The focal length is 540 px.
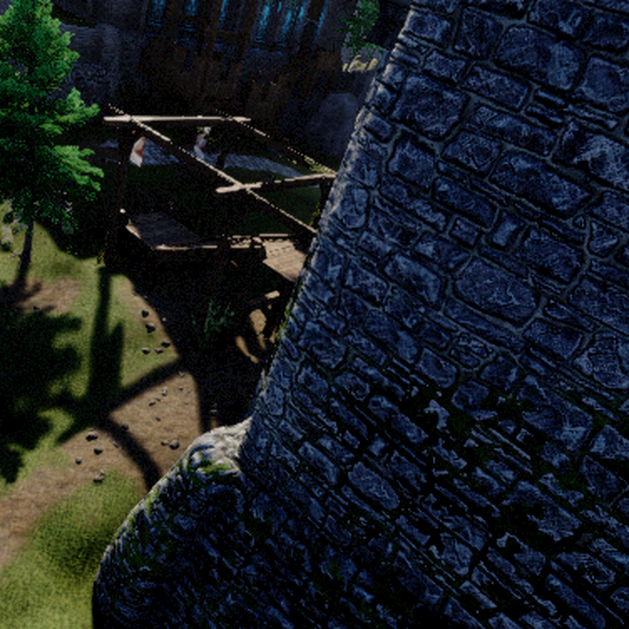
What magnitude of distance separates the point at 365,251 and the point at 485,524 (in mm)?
3932

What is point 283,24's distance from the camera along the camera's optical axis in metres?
45.1

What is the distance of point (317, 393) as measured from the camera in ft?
28.0

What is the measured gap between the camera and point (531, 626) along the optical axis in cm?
749

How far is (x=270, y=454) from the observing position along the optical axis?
9.53m

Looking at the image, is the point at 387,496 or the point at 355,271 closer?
the point at 355,271

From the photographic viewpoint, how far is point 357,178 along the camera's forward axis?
286 inches

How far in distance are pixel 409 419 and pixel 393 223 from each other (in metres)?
2.72

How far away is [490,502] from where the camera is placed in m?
7.34

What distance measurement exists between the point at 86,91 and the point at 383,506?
3288 centimetres

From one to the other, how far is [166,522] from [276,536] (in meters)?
2.44

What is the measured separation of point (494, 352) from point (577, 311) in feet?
3.36

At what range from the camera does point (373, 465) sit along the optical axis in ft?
27.1

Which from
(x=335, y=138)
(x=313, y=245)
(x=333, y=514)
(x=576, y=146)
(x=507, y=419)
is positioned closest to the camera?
(x=576, y=146)

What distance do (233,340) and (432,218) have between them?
1719 cm

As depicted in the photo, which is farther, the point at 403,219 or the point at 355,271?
the point at 355,271

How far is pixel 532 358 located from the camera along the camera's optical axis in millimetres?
6549

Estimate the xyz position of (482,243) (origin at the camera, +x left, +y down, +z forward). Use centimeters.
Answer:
(-190, -83, 651)

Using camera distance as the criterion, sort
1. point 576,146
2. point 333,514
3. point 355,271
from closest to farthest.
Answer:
point 576,146
point 355,271
point 333,514

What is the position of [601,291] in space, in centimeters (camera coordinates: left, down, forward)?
(-291, -24, 598)

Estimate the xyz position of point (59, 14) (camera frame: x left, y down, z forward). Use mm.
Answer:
(16323, -19218, 32032)

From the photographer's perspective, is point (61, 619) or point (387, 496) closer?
point (387, 496)

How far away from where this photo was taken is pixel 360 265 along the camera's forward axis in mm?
7490
